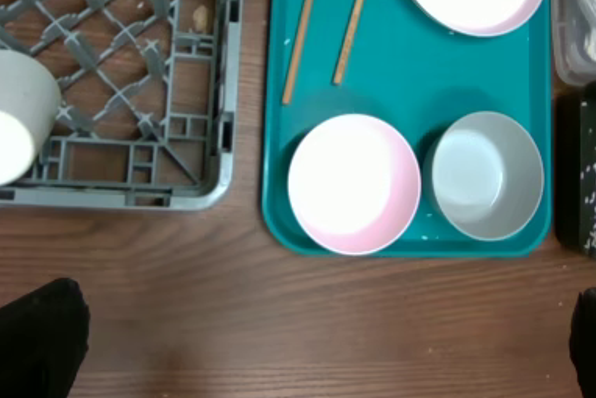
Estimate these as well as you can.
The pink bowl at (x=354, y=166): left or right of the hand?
Right.
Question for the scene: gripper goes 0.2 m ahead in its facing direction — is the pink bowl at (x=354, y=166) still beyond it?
Yes.
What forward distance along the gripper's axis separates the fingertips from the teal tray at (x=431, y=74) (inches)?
~16.6 in.
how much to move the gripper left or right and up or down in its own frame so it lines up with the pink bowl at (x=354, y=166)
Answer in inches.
Right: 0.8 in, down: 6.4 in.
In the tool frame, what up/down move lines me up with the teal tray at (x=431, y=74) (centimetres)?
Down: 10.7 cm.
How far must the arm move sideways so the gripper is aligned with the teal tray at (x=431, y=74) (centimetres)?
Right: 10.2 cm.
